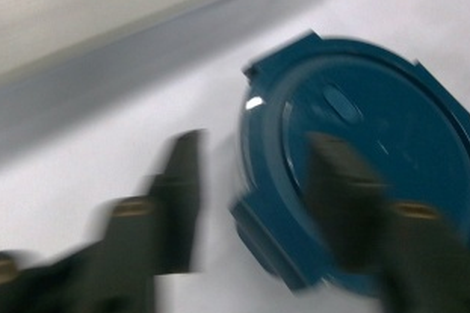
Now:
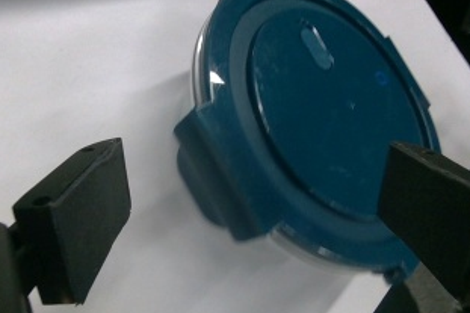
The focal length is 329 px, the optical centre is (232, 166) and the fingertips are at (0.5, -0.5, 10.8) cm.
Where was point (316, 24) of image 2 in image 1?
[338, 80]
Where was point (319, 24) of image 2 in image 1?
[341, 78]
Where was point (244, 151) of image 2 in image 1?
[287, 222]
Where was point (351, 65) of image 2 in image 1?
[378, 108]
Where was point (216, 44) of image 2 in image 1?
[251, 132]
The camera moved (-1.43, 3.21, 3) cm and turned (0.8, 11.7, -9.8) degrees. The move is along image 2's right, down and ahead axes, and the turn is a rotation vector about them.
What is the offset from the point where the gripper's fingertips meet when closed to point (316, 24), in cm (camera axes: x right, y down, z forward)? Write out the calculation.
Same point in image 1: (338, 80)
Lens distortion: small
Without the rotation = (338, 80) rotated by (-0.8, -11.7, 9.8) degrees = (279, 102)
Shift in y = 102 - 24 = 78 px
Pixels from centre = 102 - 166 = -64 px
Depth = (focal length · move down - pixels from centre · move ahead) / shift = (329 · 3.21 - (-64) · 3) / 78 = (1056.09 - (-192)) / 78 = 1248.09 / 78 = 16.0 cm
Right of the camera = (x - centre x) · depth / focal length = (316 - 232) · 16.0 / 329 = 4.1 cm
Down from the camera = (y - centre y) · depth / focal length = (24 - 166) · 16.0 / 329 = -6.9 cm
Offset = (right, down, depth) - fingertips = (4.1, -6.9, 16.0) - (0.5, -0.5, 10.8) = (3.6, -6.4, 5.2) cm
Between the fingers? no
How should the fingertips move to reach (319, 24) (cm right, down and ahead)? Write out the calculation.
Same point in image 1: (341, 78)
Lens distortion: small
Without the rotation = (341, 78) rotated by (-0.8, -11.7, 9.8) degrees = (282, 100)
Shift in y = 100 - 24 = 76 px
Pixels from centre = 100 - 166 = -66 px
Depth = (focal length · move down - pixels from centre · move ahead) / shift = (329 · 3.21 - (-66) · 3) / 76 = (1056.09 - (-198)) / 76 = 1254.09 / 76 = 16.5 cm
Right of the camera = (x - centre x) · depth / focal length = (319 - 232) · 16.5 / 329 = 4.4 cm
Down from the camera = (y - centre y) · depth / focal length = (24 - 166) · 16.5 / 329 = -7.1 cm
Offset = (right, down, depth) - fingertips = (4.4, -7.1, 16.5) - (0.5, -0.5, 10.8) = (3.9, -6.6, 5.7) cm
Between the fingers? no
